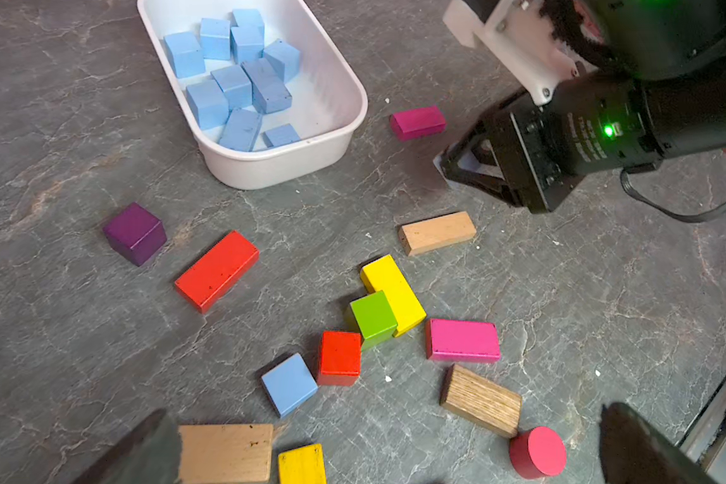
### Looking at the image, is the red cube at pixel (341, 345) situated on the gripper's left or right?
left

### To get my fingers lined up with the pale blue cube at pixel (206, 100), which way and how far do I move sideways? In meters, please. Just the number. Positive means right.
-0.175

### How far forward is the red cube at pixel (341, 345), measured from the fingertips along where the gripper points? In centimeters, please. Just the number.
16.9

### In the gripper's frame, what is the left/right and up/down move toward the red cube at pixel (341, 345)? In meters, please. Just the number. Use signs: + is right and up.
[-0.035, -0.152]

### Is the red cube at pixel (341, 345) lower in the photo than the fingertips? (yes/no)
no

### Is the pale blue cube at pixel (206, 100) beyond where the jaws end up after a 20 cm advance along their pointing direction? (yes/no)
yes

